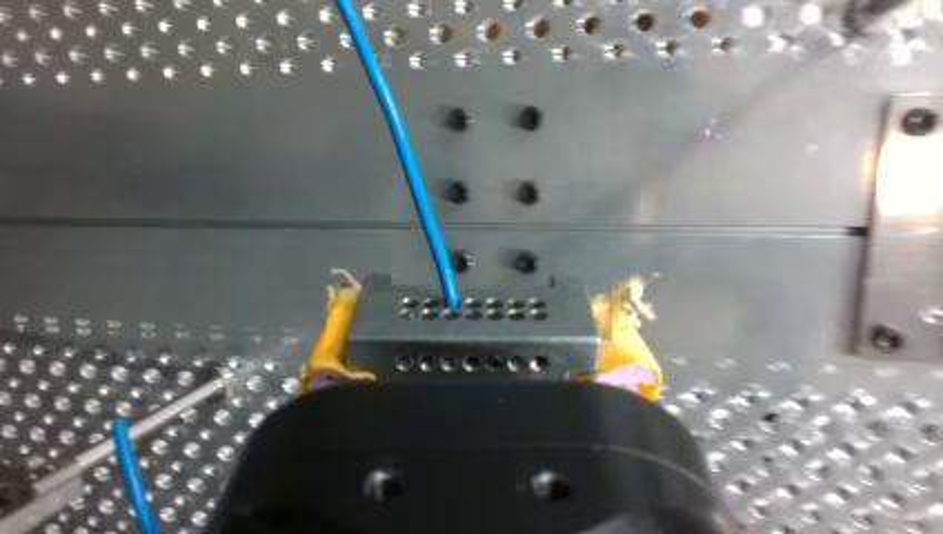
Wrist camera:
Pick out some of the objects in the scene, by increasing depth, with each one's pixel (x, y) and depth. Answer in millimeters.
- metal bracket plate: [548, 332], 115 mm
- metal bracket plate: [901, 303], 253 mm

